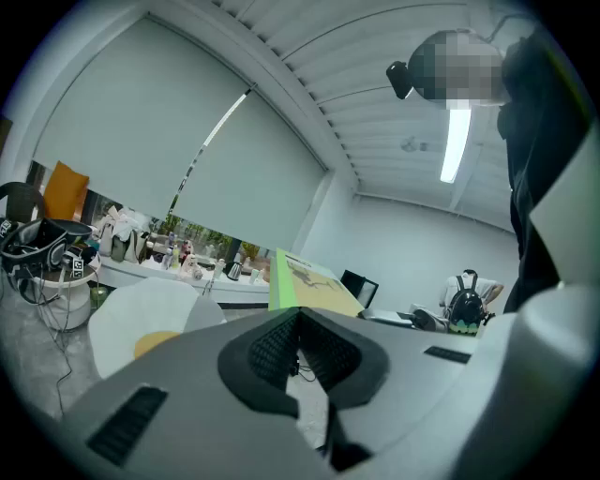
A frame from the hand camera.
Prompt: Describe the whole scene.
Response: A wide fisheye view shows a bright room with a pale ribbed ceiling and large window blinds pulled most of the way down. A cluttered ledge runs below the blinds, with chairs and cables to the left. A gripper with dark jaws fills the foreground, and a person in dark clothes with a blurred face stands at the right.

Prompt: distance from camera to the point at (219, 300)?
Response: Estimated at 1.48 metres.

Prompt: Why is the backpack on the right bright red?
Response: It isn't red; it's mostly black.

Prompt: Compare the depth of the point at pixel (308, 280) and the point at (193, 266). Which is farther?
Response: The point at (193, 266) sits farther back.

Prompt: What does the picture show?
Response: It shows a fisheye view past a gripper's dark jaws into a white room with large blinds, a cluttered window ledge and a person standing close by.

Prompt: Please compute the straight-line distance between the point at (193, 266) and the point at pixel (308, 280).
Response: It comes to 1.55 metres.

